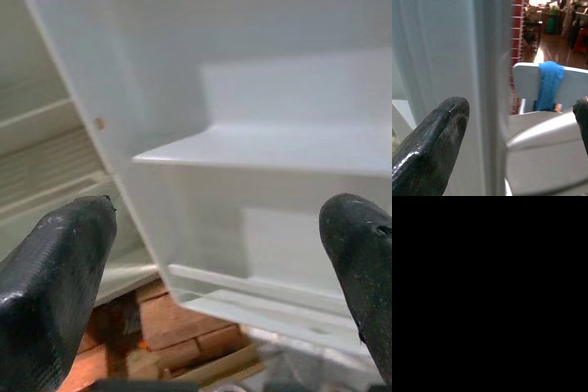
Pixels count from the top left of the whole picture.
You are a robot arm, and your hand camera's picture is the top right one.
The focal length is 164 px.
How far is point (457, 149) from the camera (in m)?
0.085
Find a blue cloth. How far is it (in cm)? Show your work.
Location: (549, 83)
Edge pixels: (546, 110), (552, 61)
Span in the image = sqrt((552 - 546)^2 + (110 - 61)^2) = 49 px
True span ≈ 24.4 cm
Distance from the camera = focal length * true span / span in the image = 164 * 24.4 / 49 = 81.7 cm
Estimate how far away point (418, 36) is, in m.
0.122
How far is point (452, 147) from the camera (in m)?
0.076
